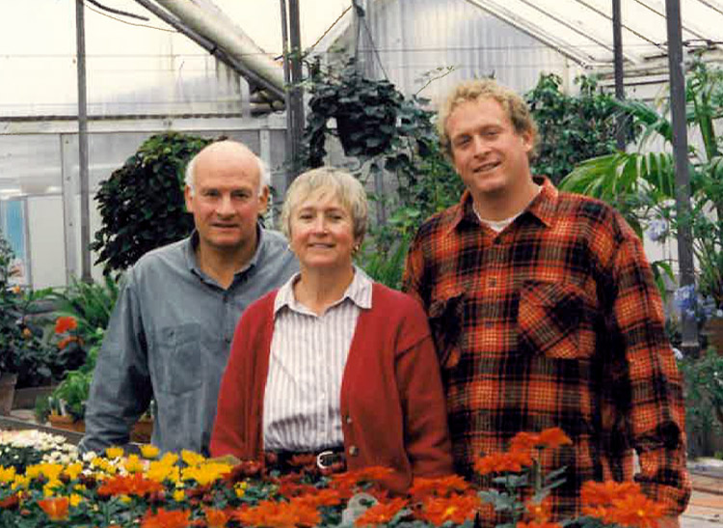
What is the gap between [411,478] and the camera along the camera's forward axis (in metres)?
2.92

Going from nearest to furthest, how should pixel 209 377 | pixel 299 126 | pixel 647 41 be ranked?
1. pixel 209 377
2. pixel 299 126
3. pixel 647 41

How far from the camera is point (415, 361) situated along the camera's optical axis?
2.93 metres

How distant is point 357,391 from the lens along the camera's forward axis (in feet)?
9.41

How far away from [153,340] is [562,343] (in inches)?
40.2

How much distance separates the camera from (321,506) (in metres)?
2.58

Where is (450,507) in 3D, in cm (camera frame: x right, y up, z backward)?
(13, -36, -230)

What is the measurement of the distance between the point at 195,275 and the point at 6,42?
13.9m

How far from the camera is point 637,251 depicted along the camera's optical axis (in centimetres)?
291

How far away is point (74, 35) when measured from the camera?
17062 millimetres

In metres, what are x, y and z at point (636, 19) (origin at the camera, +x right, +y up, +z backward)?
(2.93, 2.60, -16.61)

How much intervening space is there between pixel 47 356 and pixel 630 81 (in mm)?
7624

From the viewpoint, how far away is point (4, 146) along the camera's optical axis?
16.3 metres

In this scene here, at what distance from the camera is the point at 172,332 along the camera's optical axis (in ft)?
11.3

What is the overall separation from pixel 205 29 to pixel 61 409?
26.2ft

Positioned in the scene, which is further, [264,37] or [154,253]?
[264,37]

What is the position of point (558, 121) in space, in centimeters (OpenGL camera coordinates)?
(208, 150, -1642)

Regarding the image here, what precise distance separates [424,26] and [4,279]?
7.37 metres

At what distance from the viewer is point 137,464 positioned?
9.54 ft

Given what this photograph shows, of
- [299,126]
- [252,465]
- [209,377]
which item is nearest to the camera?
[252,465]

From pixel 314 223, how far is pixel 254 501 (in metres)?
0.56

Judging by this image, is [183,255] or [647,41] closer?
[183,255]

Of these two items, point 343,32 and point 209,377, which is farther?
point 343,32
